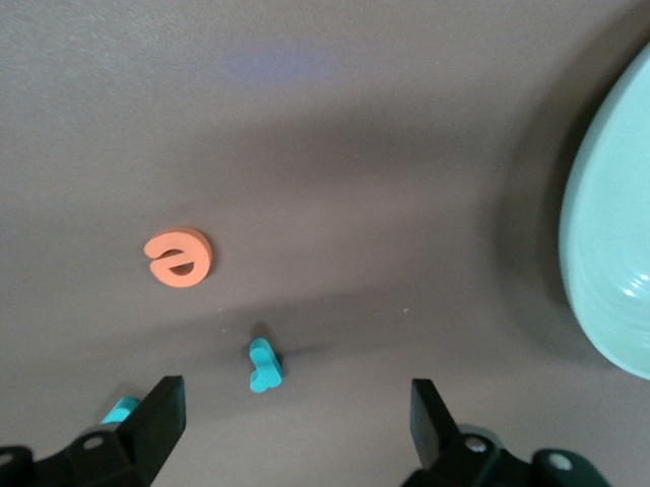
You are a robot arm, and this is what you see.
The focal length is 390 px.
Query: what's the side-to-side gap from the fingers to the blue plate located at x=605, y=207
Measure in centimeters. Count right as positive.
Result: 14.0
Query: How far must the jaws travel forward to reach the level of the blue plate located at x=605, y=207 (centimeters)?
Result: 2.4
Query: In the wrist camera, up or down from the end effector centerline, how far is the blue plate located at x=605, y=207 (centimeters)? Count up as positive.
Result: 7.5
